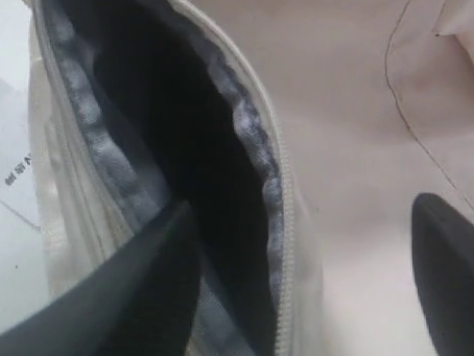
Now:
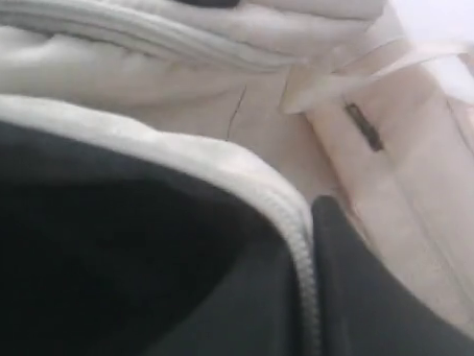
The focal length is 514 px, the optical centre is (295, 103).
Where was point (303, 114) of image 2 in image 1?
[457, 37]
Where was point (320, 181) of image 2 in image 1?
[470, 100]
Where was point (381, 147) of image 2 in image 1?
out of view
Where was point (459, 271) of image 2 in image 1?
out of view
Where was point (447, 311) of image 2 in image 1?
out of view
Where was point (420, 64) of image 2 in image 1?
out of view
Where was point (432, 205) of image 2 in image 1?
out of view
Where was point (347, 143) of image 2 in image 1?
out of view
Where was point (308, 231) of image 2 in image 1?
moved
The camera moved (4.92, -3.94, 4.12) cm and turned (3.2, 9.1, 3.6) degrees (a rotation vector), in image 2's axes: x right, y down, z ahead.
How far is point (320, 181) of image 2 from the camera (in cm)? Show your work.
Same point in image 1: (470, 100)
Lens distortion: small
With the camera's turn undone = (470, 100) rotated by (-3.2, -9.1, -3.6) degrees = (383, 120)
Shift in x = 383 − 320 = 63 px
Pixels from centre = 383 − 295 = 88 px
Depth = (focal length × move right − pixels from centre × move ahead) ÷ shift = (514 × 4.92 − 88 × 4.12) ÷ 63 = (2528.88 − 362.56) ÷ 63 = 2166.32 ÷ 63 = 34.4 cm
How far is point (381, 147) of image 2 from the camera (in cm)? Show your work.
Same point in image 1: out of view, so can't triangulate
Depth ≈ 35.4 cm
